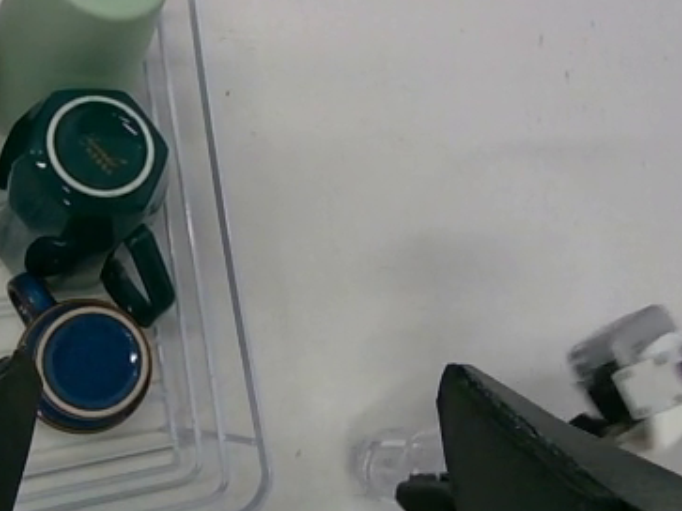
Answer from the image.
Between the dish rack located at column 211, row 209 and the point at column 489, row 94, the object deeper in the scene is the point at column 489, row 94.
The z-distance from the camera to the point at column 367, row 476 is 0.49 m.
The dish rack located at column 211, row 209 lies at a distance from the point at column 391, row 233 of about 0.13 m.
The 3D distance between the point at column 29, row 339 and the point at column 449, row 0 comes to 0.42 m.
